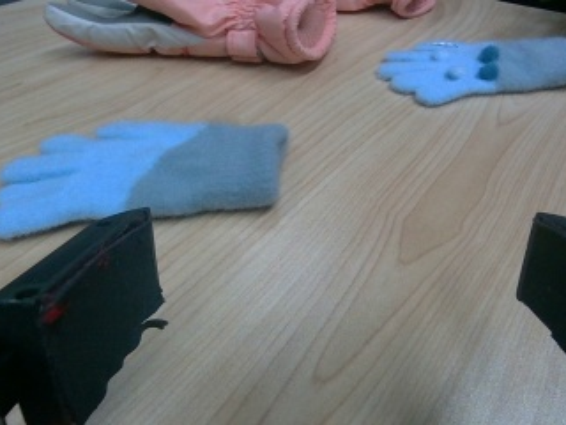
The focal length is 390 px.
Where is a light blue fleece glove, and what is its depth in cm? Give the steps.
Pixel: (179, 169)
Endpoints: (0, 188), (283, 153)
Size in the image = √((283 − 0)² + (188 − 153)²) = 285 px
Actual size ≈ 13.2 cm
Distance = focal length × actual size / size in the image = 390 × 13.2 / 285 = 18.1 cm
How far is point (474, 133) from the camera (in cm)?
22.1
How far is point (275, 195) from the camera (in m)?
0.17
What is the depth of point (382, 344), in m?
0.13
